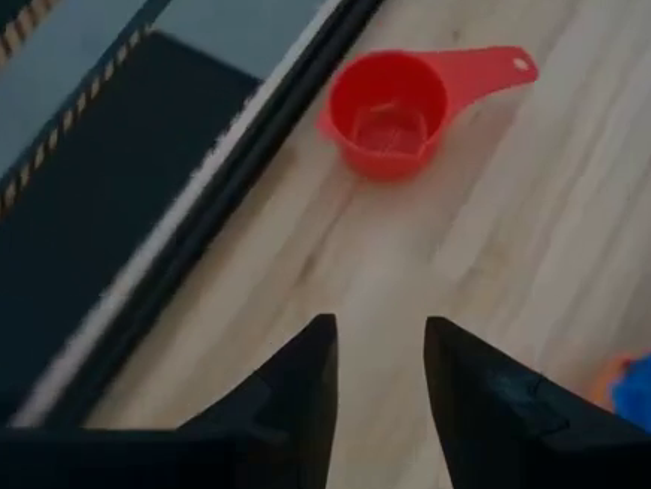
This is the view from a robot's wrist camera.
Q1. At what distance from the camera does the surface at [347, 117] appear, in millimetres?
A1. 321

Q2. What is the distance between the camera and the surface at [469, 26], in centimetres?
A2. 35.7

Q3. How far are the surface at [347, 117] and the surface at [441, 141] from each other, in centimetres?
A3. 6.7

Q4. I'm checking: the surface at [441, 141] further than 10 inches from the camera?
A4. yes

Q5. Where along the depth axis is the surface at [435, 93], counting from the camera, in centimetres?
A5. 30.2

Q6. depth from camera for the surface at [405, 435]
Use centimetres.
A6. 27.6

